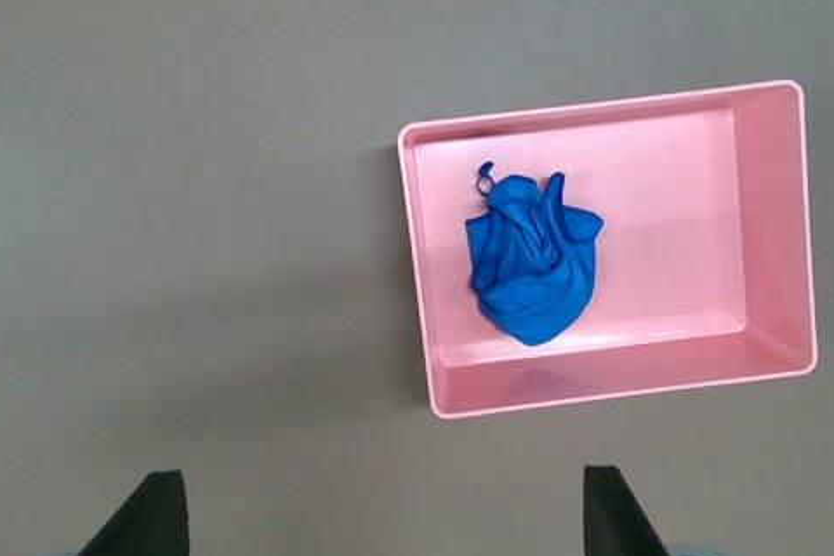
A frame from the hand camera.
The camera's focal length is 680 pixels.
**Question:** The wad: left or right of the hand?
**Answer:** right

**Question:** How far does the hand have to reach forward to get level with the wad?
**Answer:** ~17.2 in

